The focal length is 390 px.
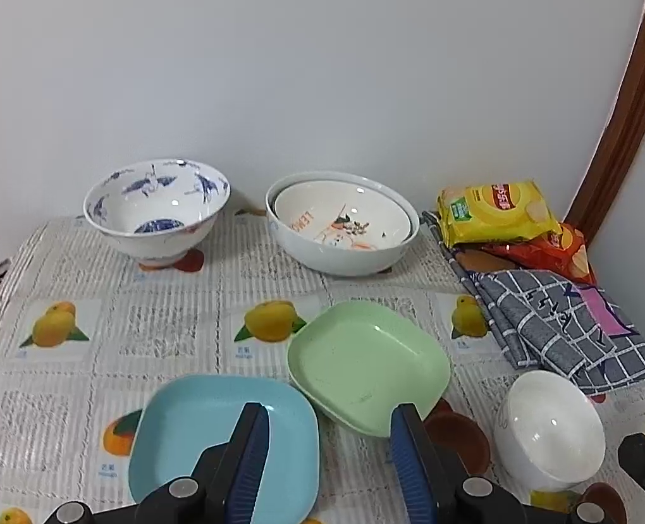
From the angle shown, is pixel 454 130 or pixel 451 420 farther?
pixel 454 130

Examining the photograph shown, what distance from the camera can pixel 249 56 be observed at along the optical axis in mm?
450

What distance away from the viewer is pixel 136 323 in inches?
14.81

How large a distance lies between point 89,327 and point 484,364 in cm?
44.3

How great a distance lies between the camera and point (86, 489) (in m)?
0.232

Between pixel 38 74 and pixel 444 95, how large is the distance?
581 millimetres

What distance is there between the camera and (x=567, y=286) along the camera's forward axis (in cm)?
47.8

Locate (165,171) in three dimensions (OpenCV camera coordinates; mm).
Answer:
(-216, -130, 500)

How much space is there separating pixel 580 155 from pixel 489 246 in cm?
31.9

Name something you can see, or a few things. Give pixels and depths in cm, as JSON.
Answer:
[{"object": "blue square plate", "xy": [183, 422], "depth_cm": 29.4}, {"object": "blue-patterned bowl", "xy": [156, 215], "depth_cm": 50.0}, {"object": "white bowl", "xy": [550, 432], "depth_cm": 32.6}, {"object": "green square plate", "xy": [367, 366], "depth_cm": 38.3}, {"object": "small brown dish", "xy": [460, 434], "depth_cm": 30.7}]

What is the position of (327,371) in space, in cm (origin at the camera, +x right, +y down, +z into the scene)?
(0.5, 10.7, 37.1)

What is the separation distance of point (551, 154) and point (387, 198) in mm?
361

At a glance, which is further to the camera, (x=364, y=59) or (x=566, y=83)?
(x=566, y=83)

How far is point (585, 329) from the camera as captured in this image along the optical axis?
0.445 meters

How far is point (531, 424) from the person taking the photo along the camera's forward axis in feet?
1.099

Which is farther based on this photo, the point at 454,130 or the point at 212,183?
the point at 454,130

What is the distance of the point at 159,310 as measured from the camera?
0.397 m

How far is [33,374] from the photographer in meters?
0.301
